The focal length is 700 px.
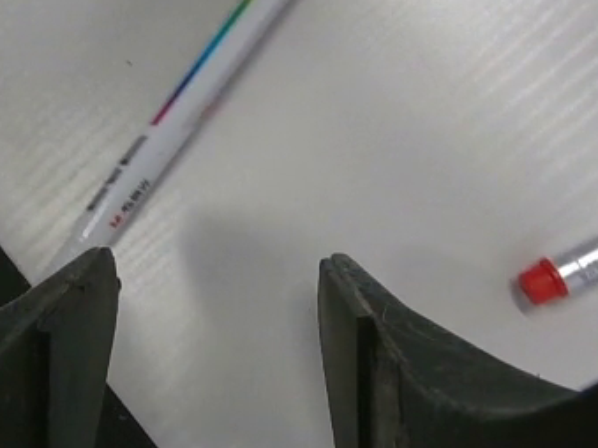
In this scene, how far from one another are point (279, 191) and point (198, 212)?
0.071ft

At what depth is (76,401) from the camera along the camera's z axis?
11.3cm

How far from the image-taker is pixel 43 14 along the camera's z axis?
0.175 meters

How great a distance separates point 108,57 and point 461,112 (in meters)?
0.090

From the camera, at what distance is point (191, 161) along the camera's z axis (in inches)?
6.94

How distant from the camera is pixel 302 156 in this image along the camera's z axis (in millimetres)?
174

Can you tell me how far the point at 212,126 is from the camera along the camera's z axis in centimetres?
17.5

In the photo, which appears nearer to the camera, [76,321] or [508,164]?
[76,321]

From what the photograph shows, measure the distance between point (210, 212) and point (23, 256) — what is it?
0.053 metres

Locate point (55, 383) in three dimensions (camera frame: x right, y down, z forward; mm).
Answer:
(-35, 23, 99)

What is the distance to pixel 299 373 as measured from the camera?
0.180 metres

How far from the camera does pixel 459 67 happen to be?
170mm

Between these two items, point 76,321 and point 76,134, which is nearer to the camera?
point 76,321

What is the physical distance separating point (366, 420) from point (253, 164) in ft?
0.310

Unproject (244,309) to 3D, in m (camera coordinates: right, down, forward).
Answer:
(-0.014, 0.022, 0.179)

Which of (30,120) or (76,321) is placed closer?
(76,321)

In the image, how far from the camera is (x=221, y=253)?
178 mm

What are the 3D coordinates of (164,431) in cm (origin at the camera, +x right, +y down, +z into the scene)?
(-3.6, 5.4, 18.3)

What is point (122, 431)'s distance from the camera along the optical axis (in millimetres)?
185

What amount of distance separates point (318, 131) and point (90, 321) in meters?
0.077

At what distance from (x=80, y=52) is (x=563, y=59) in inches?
4.75
